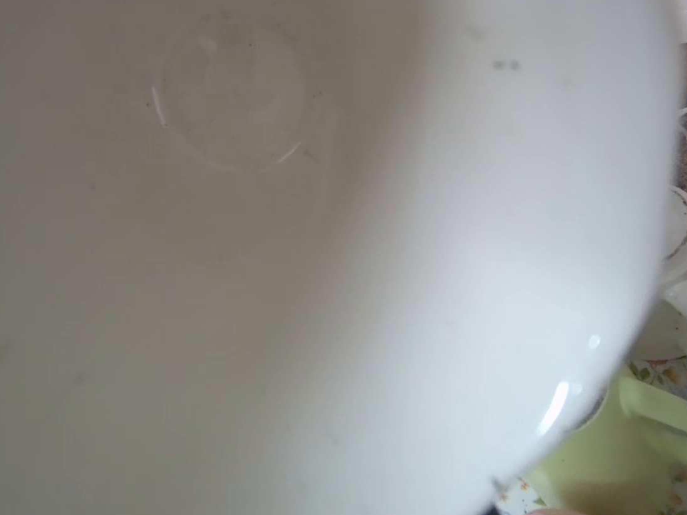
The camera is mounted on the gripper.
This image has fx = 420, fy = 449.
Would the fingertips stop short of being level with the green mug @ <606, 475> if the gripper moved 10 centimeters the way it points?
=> no
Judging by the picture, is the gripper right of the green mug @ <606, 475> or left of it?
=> left
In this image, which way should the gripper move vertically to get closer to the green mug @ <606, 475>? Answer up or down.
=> down
